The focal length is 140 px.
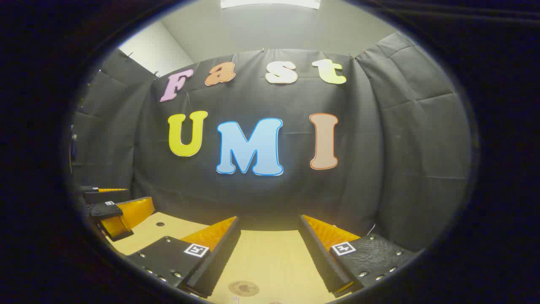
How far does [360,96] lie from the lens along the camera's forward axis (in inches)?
22.29

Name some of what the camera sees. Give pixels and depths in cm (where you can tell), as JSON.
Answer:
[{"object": "desktop", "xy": [265, 253], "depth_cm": 45.2}, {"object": "coaster", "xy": [244, 288]}]

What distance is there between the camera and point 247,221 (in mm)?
646

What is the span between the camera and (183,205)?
69.5 cm

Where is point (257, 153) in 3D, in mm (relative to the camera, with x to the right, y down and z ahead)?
(-42, -59, 612)

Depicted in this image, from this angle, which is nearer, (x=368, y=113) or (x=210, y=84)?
(x=368, y=113)

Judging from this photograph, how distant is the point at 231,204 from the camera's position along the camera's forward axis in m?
0.647

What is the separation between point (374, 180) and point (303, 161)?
41.2 centimetres

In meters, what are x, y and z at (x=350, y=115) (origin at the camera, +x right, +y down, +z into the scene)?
(0.446, -0.299, 0.598)

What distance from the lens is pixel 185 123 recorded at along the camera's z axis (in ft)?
2.235

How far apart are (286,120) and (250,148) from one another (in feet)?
0.743

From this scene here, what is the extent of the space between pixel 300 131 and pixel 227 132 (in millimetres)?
341

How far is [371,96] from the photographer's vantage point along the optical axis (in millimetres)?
548

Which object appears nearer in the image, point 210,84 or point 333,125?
point 333,125

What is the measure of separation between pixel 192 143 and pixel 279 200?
1.859 ft

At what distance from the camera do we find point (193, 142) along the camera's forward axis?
26.44 inches

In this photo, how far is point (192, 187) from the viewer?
0.679 metres

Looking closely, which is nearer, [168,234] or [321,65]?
[168,234]
